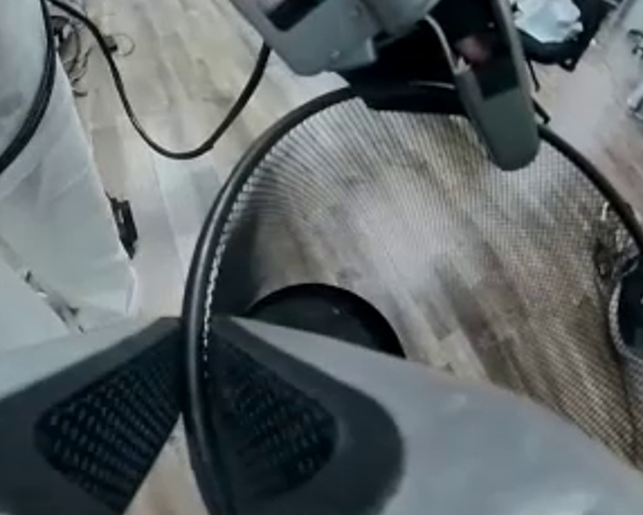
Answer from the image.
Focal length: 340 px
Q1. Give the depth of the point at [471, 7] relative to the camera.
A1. roughly 12.8 cm

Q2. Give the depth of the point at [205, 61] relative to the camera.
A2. roughly 132.3 cm

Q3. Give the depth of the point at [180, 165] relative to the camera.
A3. roughly 106.0 cm

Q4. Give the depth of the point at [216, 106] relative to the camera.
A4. roughly 121.6 cm

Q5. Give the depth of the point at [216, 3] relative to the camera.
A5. roughly 159.5 cm

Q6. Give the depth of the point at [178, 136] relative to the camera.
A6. roughly 110.8 cm

